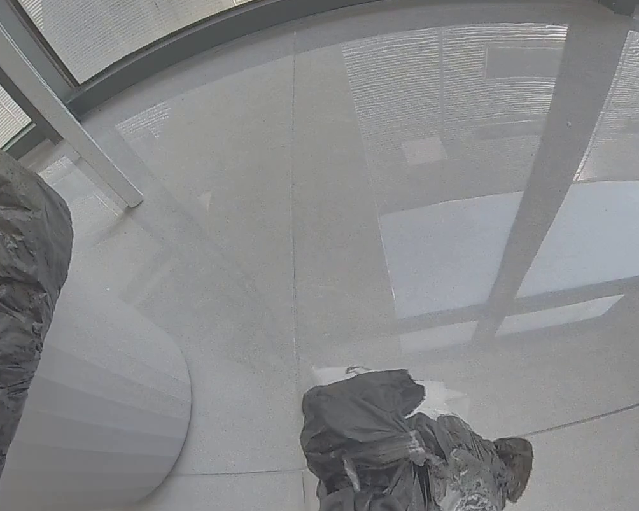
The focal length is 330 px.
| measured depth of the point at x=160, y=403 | 0.221 meters |
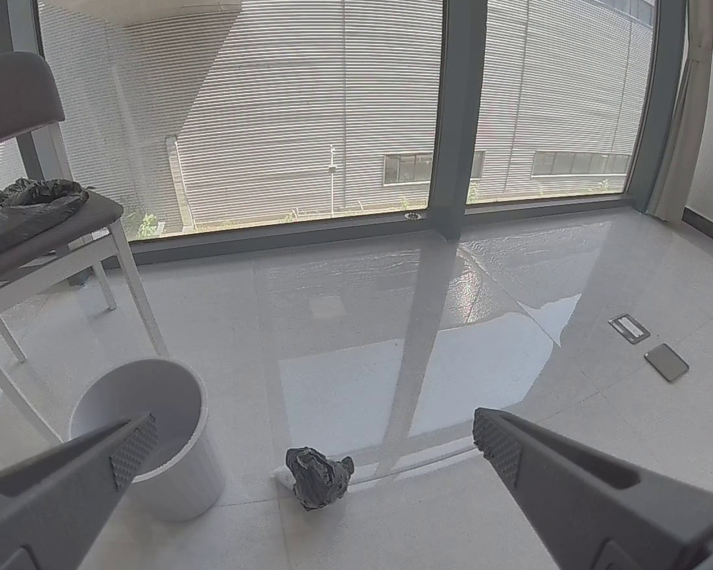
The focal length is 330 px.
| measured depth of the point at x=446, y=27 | 0.998 meters |
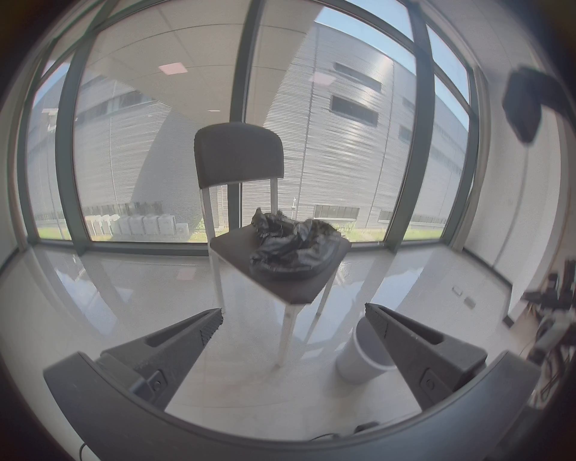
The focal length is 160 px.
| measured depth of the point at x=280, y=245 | 0.386 meters |
